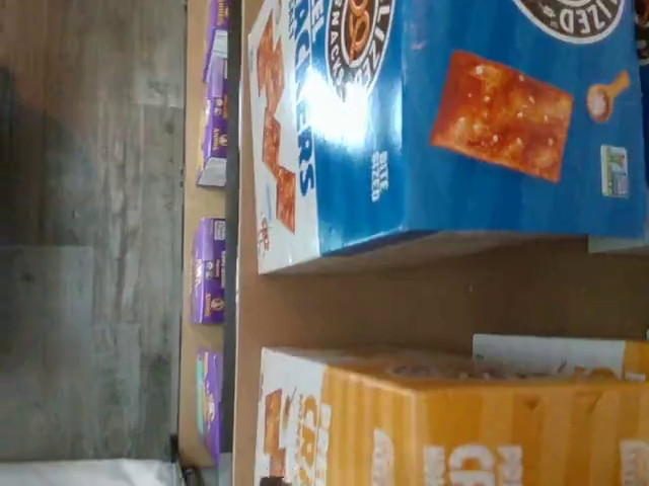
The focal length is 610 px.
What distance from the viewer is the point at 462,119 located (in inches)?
5.83

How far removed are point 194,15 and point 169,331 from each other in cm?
53.1

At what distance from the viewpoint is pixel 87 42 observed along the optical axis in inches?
40.95

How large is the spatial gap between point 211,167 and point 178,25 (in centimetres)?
37.4

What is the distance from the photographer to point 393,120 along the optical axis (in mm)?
155

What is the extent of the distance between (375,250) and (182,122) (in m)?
0.937

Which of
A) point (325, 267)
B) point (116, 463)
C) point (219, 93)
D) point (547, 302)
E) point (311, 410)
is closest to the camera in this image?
point (311, 410)

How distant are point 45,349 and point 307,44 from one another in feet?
2.927

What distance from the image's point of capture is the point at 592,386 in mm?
151

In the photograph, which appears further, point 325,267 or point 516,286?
point 516,286

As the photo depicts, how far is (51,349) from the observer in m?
0.973

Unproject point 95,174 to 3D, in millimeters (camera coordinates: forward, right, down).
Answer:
(1020, -394, -132)

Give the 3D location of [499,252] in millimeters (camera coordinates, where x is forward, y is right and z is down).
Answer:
(395, 107, -1)

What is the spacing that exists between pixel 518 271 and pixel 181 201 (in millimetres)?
767

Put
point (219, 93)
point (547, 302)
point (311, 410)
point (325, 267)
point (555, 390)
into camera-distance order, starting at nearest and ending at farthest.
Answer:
point (555, 390)
point (311, 410)
point (325, 267)
point (547, 302)
point (219, 93)

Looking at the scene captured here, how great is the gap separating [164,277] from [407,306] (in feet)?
2.425

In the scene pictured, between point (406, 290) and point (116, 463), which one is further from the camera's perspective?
point (116, 463)

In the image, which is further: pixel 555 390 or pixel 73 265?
pixel 73 265

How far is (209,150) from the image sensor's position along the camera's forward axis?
0.809m

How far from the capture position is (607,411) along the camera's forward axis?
0.150 meters

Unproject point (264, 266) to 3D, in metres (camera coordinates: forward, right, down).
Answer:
(0.331, -0.037, 0.007)

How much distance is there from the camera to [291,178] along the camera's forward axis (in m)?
0.259

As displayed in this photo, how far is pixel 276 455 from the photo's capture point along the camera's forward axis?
282 mm
